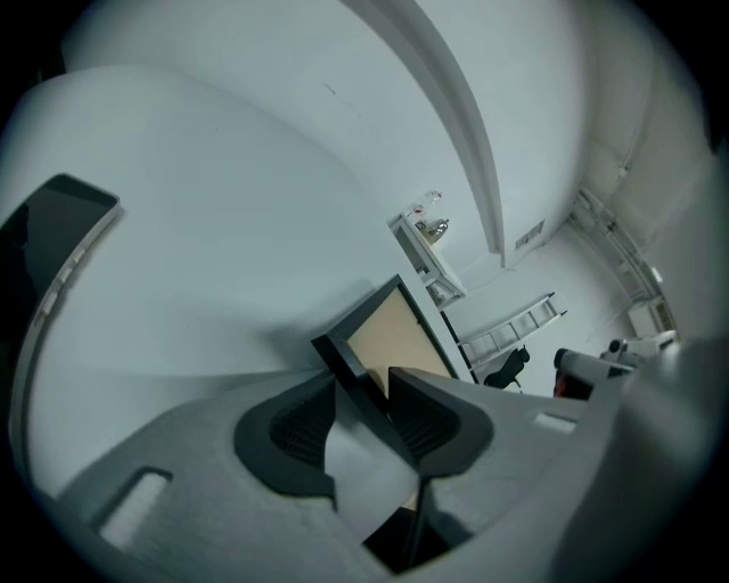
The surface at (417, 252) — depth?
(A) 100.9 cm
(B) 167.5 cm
A
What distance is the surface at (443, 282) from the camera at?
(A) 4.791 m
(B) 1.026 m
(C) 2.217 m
B
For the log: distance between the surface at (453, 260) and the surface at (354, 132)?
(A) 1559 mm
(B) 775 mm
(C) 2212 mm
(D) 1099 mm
A
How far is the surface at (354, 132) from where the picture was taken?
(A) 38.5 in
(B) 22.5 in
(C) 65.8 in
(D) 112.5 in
B
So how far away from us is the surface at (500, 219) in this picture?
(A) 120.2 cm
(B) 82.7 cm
A
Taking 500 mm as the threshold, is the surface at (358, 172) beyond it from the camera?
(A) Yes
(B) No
A
